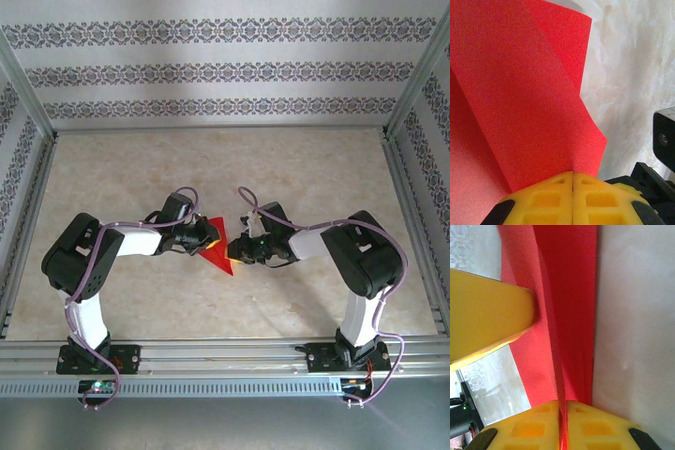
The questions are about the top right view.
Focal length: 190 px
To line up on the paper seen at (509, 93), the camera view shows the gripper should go up.
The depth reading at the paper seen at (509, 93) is 7 centimetres.
